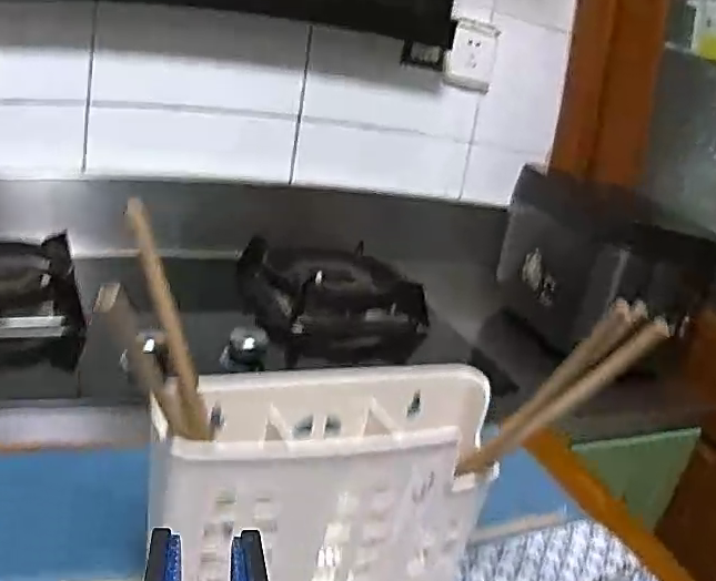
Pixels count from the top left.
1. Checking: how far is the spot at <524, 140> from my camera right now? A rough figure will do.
126 centimetres.
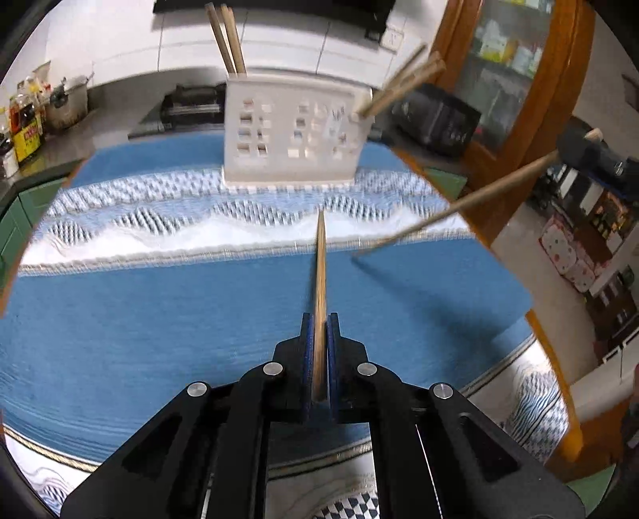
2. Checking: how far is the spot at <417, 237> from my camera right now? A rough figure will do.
31 centimetres.
